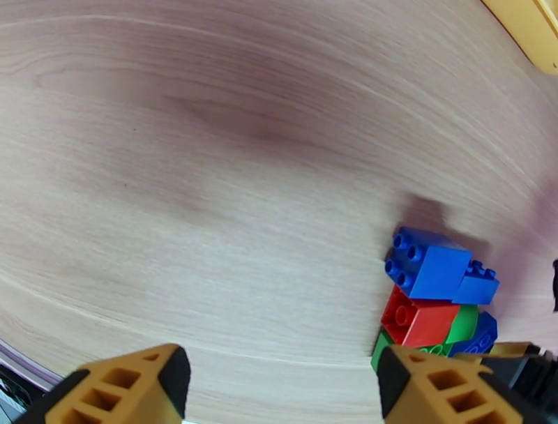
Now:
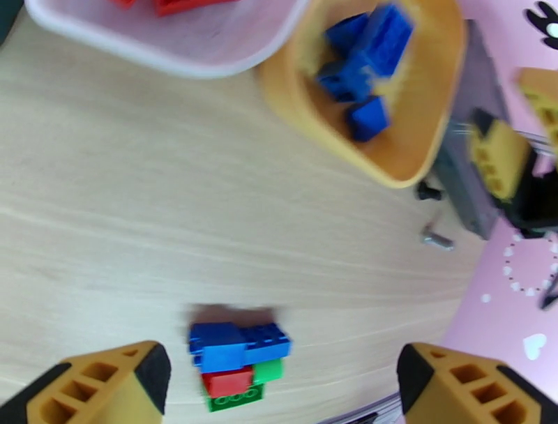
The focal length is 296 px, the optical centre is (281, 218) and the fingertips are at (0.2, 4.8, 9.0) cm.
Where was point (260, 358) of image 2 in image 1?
[468, 297]
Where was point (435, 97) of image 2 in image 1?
out of view
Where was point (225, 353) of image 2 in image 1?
[445, 268]
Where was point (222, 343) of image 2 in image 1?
[446, 246]
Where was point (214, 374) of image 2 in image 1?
[422, 304]
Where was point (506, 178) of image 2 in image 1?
out of view
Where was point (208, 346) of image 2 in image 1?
[431, 247]
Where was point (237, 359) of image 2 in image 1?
[451, 287]
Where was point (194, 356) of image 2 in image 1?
[398, 275]
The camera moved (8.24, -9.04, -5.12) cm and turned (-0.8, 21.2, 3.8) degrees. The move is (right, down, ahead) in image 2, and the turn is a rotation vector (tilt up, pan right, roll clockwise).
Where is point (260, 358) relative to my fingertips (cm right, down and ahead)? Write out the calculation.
In image 1: (468, 297)
Lens distortion: too large to triangulate
Estimated depth ≈ 24.0 cm
Right of the camera ≈ -1.9 cm
Down from the camera ≈ 12.5 cm
Offset = (right, down, depth) − fingertips = (-1.9, 12.5, 24.0) − (0.2, 4.8, 9.0) = (-2.1, 7.7, 15.0) cm
Between the fingers? no
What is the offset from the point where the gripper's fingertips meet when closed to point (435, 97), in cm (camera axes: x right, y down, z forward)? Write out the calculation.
In image 1: out of view, so can't triangulate
Estimated depth ≈ 23.2 cm
Right of the camera ≈ 14.7 cm
Down from the camera ≈ -11.5 cm
Offset = (right, down, depth) − fingertips = (14.7, -11.5, 23.2) − (0.2, 4.8, 9.0) = (14.5, -16.3, 14.2) cm
Between the fingers? no
